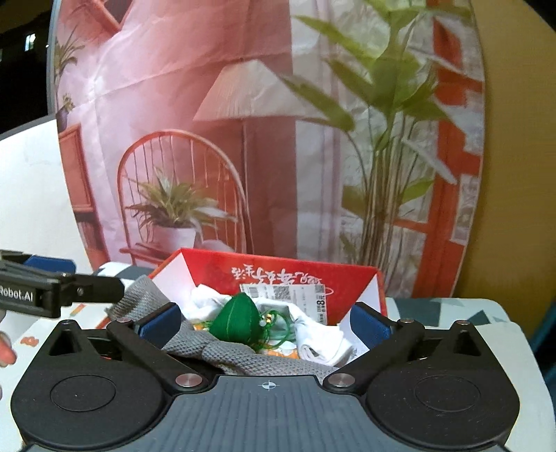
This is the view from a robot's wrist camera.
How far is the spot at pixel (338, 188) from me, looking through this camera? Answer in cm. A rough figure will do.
49
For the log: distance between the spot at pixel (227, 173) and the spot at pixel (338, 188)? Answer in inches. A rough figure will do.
9
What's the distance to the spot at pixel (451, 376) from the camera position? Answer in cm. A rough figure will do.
5
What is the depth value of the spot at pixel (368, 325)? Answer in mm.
107
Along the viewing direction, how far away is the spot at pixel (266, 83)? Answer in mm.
430
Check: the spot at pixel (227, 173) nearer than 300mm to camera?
no
